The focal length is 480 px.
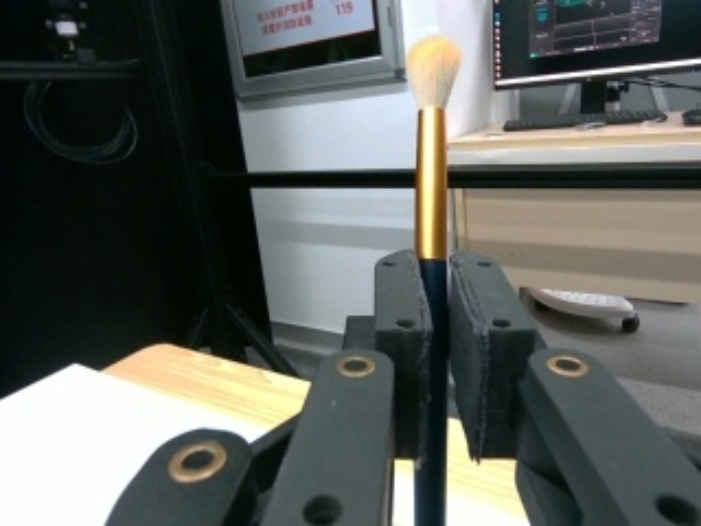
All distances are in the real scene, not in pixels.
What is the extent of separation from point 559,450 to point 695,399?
158.6 cm

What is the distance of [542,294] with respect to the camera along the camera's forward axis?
5.663 ft

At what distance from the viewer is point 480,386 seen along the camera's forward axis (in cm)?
7.7

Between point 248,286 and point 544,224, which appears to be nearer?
point 544,224

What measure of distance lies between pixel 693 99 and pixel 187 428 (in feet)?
5.90

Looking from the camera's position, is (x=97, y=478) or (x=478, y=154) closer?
(x=97, y=478)

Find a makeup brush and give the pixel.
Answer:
(432, 220)

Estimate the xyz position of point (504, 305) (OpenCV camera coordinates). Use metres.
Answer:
(0.027, 0.007, 0.081)

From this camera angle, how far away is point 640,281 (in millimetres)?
1139

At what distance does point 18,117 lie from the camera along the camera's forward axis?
3.993 feet

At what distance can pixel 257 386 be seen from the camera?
49.9cm

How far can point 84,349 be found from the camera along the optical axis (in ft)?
4.57

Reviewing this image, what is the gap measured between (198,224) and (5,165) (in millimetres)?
473

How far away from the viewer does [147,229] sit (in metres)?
1.48

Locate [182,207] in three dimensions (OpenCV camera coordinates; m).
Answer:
(-0.502, -0.169, 1.486)

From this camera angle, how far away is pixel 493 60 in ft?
4.94

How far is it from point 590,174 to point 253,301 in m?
1.13

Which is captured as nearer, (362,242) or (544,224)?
(544,224)
